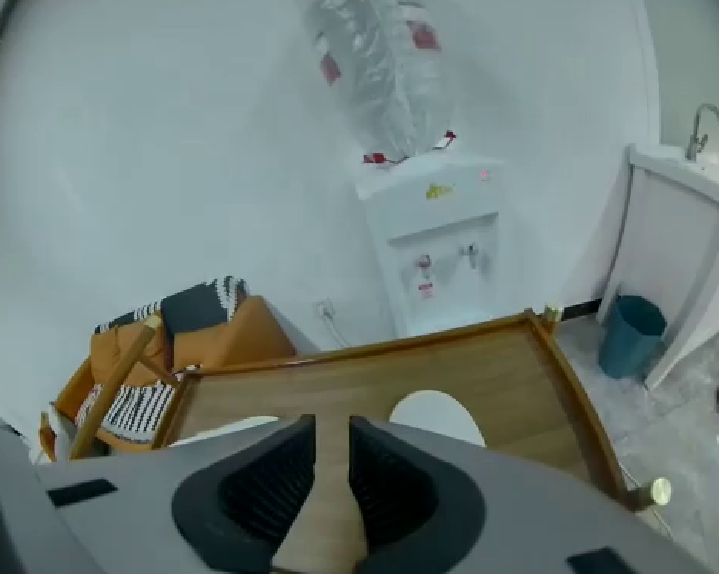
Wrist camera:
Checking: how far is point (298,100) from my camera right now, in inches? 21.4
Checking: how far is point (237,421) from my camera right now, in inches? 11.6
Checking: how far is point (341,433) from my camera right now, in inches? 9.9
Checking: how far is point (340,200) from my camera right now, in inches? 28.0
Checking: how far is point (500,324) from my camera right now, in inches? 11.8
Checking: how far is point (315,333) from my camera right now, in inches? 41.4
